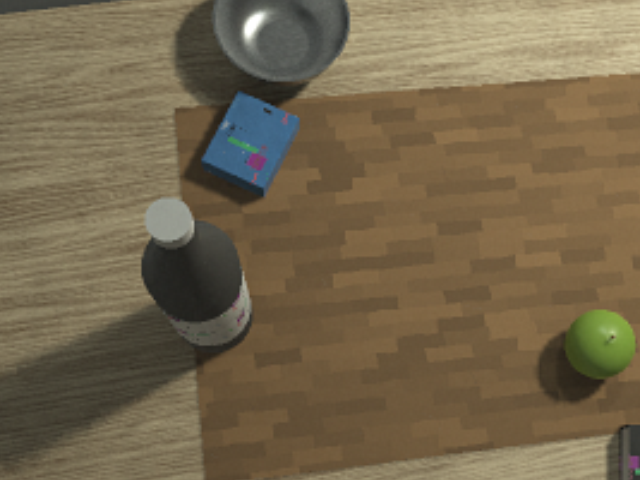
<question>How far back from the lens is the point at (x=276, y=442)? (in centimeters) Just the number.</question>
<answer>82.6</answer>
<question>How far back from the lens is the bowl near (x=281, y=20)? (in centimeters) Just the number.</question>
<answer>95.6</answer>
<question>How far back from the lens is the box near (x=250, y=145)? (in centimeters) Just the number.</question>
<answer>88.6</answer>
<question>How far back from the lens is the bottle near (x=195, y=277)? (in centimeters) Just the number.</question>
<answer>64.1</answer>
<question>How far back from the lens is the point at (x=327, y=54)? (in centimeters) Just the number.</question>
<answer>93.1</answer>
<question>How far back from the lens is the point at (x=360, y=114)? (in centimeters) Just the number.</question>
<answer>92.9</answer>
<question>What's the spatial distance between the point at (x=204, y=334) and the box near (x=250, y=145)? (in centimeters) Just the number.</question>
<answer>22.1</answer>
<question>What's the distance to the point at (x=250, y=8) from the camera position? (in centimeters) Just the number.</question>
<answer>94.8</answer>
